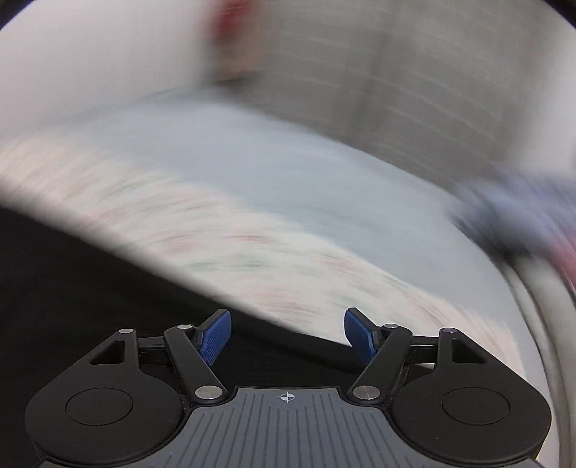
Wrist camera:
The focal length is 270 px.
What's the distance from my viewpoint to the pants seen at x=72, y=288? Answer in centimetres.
21.4 cm

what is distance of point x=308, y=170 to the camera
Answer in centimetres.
70.0 cm

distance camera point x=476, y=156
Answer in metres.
1.510 m

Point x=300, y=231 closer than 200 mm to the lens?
nope

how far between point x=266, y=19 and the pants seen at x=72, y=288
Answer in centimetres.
221.6 cm

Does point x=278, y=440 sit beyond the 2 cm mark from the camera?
yep

